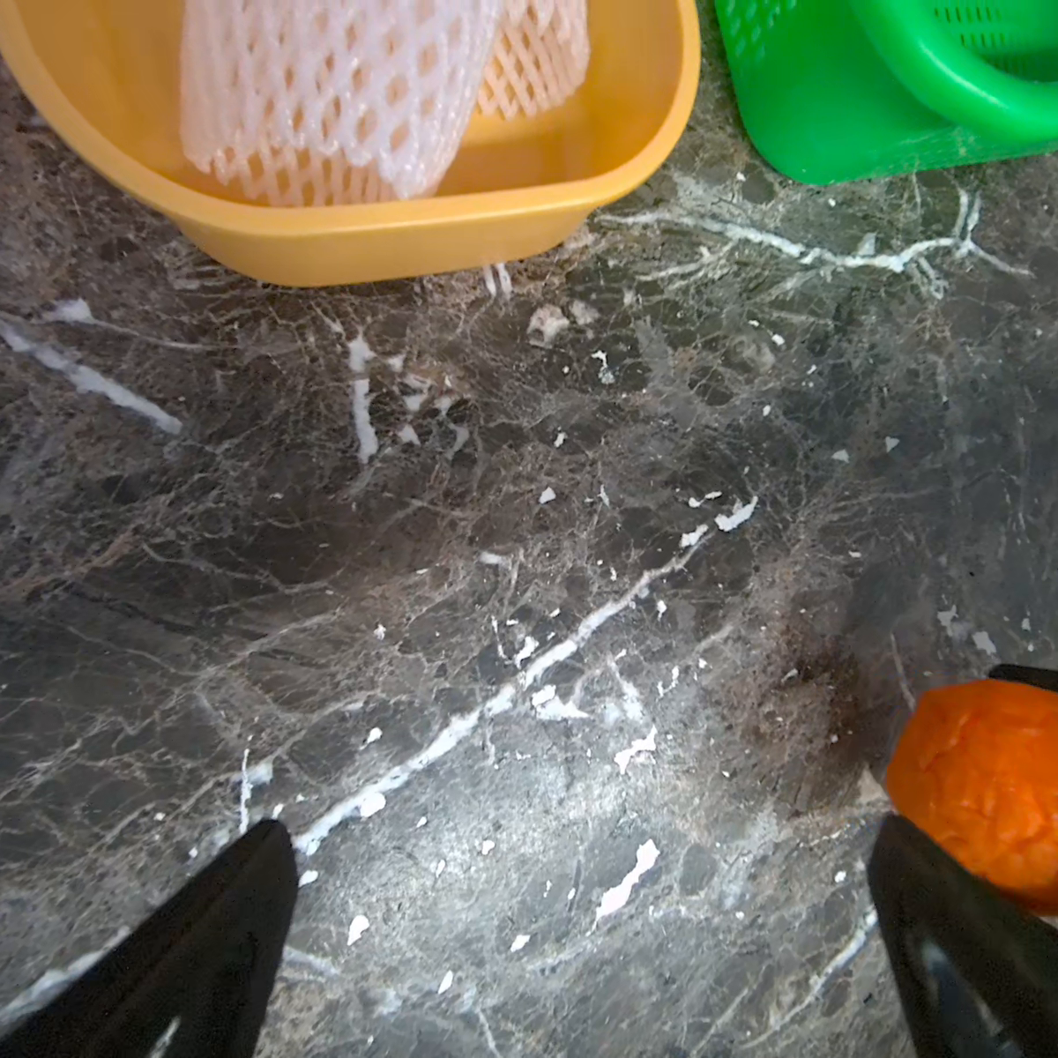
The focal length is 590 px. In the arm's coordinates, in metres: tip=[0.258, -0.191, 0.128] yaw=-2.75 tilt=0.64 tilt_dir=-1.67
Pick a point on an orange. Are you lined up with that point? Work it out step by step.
Orange: at (1010, 777)
Spot straight below the gripper: (464, 699)
Gap right in the image ≈ 0.149 m
Gap up in the image ≈ -0.017 m
Image right, in the arm's axes = (cos(yaw), sin(yaw)) = (cos(-2.75), sin(-2.75)) = (-0.924, -0.382)
Image up, in the arm's axes = (-sin(yaw), cos(yaw)) = (0.382, -0.924)
Move = gap right · image right + gap up · image up = 0.149 · (-0.924, -0.382) + (-0.017) · (0.382, -0.924) = (-0.144, -0.041) m
Target = tip + move = (0.258, -0.191) + (-0.144, -0.041) = (0.114, -0.232) m
Length of the move = √((-0.144)² + (-0.041)²) = 0.150 m
Lined up (within 0.02 m)? 0.150 ≥ 0.02, so no
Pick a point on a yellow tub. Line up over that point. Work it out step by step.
Yellow tub: at (88, 53)
Spot straight below the gripper: (464, 699)
Gap right in the image ≈ -0.099 m
Gap up in the image ≈ 0.160 m
Image right, in the arm's axes = (cos(yaw), sin(yaw)) = (cos(-2.75), sin(-2.75)) = (-0.924, -0.382)
Image up, in the arm's axes = (-sin(yaw), cos(yaw)) = (0.382, -0.924)
Move = gap right · image right + gap up · image up = -0.099 · (-0.924, -0.382) + 0.160 · (0.382, -0.924) = (0.153, -0.110) m
Target = tip + move = (0.258, -0.191) + (0.153, -0.110) = (0.411, -0.301) m
Length of the move = √(0.153² + (-0.110)²) = 0.188 m
Lined up to begin with (within 0.02 m)? 0.188 ≥ 0.02, so no
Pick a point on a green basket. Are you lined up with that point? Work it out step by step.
Green basket: at (823, 78)
Spot straight below the gripper: (464, 699)
Gap right in the image ≈ 0.105 m
Gap up in the image ≈ 0.191 m
Image right, in the arm's axes = (cos(yaw), sin(yaw)) = (cos(-2.75), sin(-2.75)) = (-0.924, -0.382)
Image up, in the arm's axes = (-sin(yaw), cos(yaw)) = (0.382, -0.924)
Move = gap right · image right + gap up · image up = 0.105 · (-0.924, -0.382) + 0.191 · (0.382, -0.924) = (-0.024, -0.217) m
Target = tip + move = (0.258, -0.191) + (-0.024, -0.217) = (0.234, -0.408) m
Length of the move = √((-0.024)² + (-0.217)²) = 0.218 m
Lined up (within 0.02 m)? 0.218 ≥ 0.02, so no
